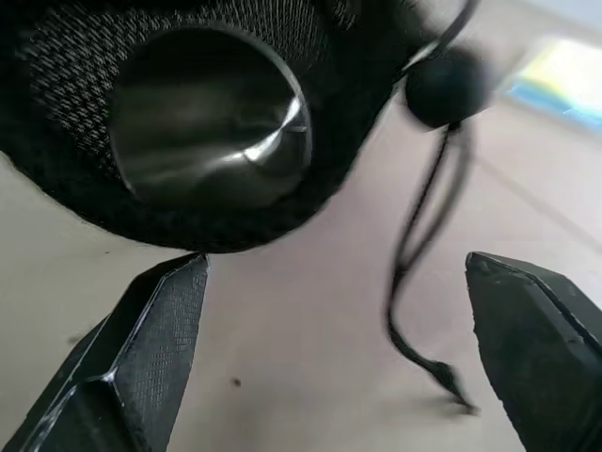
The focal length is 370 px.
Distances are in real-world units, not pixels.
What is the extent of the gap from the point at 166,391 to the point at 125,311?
1.9 centimetres

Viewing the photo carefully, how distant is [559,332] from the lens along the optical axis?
0.06 meters

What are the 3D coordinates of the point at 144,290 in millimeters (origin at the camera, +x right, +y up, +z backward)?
(-30, -12, -72)

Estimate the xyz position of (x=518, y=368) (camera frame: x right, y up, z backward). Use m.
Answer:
(0.045, -0.028, -0.074)

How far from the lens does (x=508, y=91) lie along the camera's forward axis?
0.28 metres

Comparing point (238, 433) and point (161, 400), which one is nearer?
point (161, 400)

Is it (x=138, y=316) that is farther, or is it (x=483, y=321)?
(x=483, y=321)

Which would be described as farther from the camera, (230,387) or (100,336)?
(230,387)

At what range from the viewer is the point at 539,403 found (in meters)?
0.07

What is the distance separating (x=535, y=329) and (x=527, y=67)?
31.4 centimetres

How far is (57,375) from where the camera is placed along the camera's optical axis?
0.06m

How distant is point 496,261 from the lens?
86 millimetres

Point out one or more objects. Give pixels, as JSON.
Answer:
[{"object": "metal cup", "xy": [210, 114]}]

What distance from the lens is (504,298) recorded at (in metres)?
0.08

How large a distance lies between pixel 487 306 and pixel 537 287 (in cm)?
1.7

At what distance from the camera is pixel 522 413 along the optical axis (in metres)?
0.07

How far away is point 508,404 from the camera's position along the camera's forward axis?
76 millimetres

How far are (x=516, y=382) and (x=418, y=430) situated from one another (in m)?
0.05
